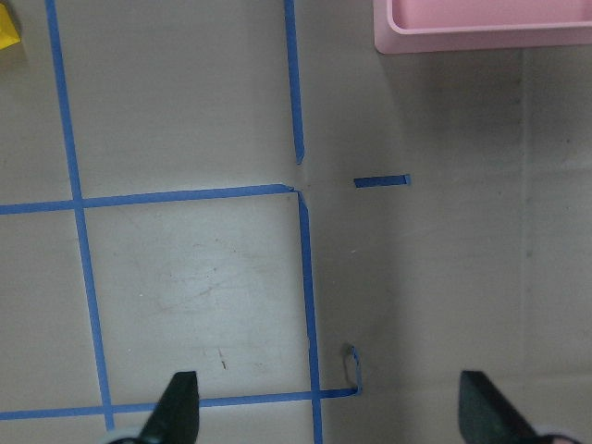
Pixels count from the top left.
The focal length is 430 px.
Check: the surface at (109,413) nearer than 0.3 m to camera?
nope

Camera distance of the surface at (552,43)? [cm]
Close to 42.9 cm.

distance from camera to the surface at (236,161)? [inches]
18.0 in.

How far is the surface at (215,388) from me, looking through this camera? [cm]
I'd say 51.3 cm.

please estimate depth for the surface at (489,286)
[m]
It's 0.495 m away.

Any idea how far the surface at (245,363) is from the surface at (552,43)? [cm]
roughly 47.3 cm

